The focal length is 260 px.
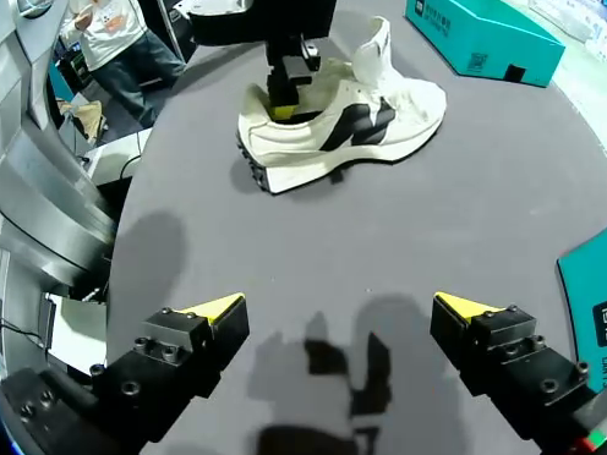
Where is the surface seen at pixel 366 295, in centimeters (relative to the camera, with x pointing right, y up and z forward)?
(6.2, -6.9, 25.1)

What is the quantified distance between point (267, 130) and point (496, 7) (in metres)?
0.836

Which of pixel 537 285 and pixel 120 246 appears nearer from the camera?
pixel 537 285

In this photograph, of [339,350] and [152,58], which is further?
[152,58]

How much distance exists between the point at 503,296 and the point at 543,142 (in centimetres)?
31.4

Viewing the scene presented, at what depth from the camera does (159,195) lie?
13.59 inches

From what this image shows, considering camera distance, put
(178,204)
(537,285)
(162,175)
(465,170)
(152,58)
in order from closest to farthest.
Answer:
(537,285), (465,170), (178,204), (162,175), (152,58)

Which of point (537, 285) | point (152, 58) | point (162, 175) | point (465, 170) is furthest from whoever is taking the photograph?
point (152, 58)

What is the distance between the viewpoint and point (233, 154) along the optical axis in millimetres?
356

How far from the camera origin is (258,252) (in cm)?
28.7

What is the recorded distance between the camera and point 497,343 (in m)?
0.059

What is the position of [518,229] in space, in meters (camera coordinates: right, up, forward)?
(0.269, -0.009, 0.246)

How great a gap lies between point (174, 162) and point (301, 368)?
1.125ft

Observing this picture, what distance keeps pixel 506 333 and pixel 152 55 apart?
4.799 feet

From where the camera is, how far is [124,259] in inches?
12.07

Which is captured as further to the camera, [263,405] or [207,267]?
[207,267]

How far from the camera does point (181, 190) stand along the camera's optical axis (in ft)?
1.121

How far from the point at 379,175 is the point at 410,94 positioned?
0.110m

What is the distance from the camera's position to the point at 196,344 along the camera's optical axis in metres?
0.071

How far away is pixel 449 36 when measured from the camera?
0.363 meters

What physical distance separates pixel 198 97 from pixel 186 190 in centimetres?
22.9

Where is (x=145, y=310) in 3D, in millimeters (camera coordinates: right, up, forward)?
(-203, -107, 273)

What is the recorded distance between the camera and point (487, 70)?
35.7 cm
